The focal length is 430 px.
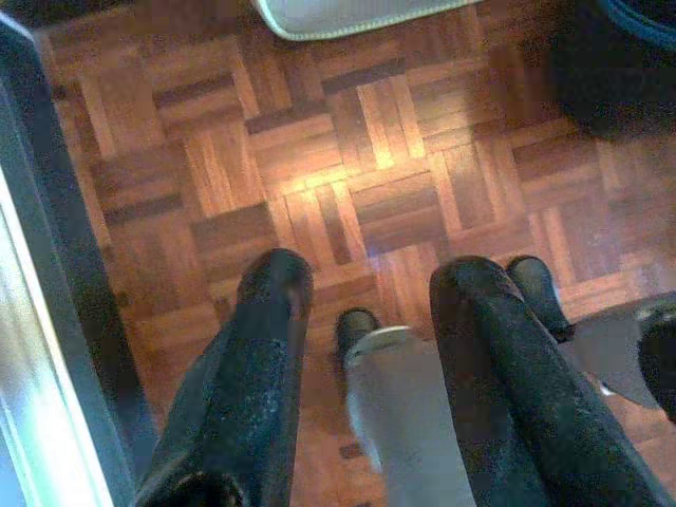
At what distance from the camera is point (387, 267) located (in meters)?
0.64

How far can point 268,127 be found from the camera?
24.20 inches

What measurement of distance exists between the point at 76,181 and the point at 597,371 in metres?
0.69

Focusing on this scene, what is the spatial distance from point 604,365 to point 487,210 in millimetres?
289

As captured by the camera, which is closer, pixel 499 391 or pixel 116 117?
pixel 499 391

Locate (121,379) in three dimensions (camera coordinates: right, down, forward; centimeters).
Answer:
(-30.8, 17.9, 60.2)

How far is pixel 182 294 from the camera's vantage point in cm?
62.3

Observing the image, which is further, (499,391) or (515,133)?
(515,133)

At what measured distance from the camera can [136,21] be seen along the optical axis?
593 millimetres

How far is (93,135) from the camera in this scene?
603mm

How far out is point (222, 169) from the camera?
61.5 cm

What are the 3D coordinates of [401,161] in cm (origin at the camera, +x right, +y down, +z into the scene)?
(8.8, -13.2, 62.6)

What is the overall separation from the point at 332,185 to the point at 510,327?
0.57 metres

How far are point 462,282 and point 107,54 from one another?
2.232 feet

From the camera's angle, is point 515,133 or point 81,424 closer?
point 81,424

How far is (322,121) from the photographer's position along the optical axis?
617 millimetres

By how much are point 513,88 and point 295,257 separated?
0.64 meters

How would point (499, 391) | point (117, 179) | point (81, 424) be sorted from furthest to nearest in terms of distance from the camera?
point (117, 179) → point (81, 424) → point (499, 391)

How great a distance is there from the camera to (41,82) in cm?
59.6

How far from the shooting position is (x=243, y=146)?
614 millimetres

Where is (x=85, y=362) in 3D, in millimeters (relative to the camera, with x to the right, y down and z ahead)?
(-328, 142, 548)

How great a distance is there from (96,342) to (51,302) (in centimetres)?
8.1

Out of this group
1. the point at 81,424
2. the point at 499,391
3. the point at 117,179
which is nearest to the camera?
the point at 499,391
